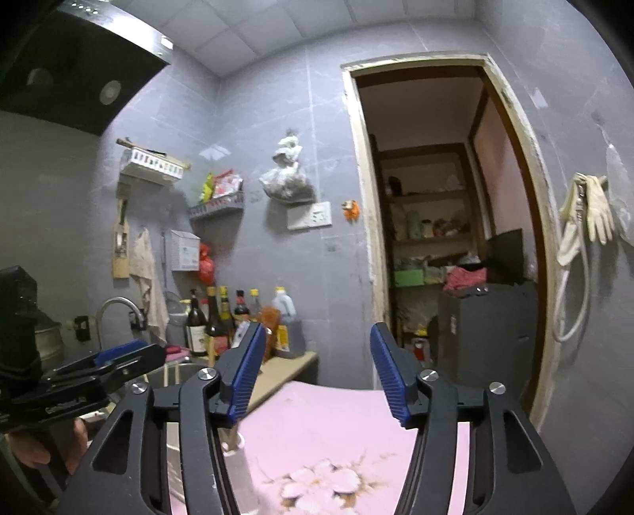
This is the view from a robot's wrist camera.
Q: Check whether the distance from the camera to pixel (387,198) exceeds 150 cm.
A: yes
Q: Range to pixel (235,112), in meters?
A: approx. 1.046 m
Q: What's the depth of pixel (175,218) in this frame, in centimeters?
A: approx. 89.9 cm
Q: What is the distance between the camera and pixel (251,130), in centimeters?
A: approx. 99.8 cm
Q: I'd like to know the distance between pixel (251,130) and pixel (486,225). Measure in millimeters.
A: approx. 1802 mm
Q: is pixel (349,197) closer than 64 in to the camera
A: yes
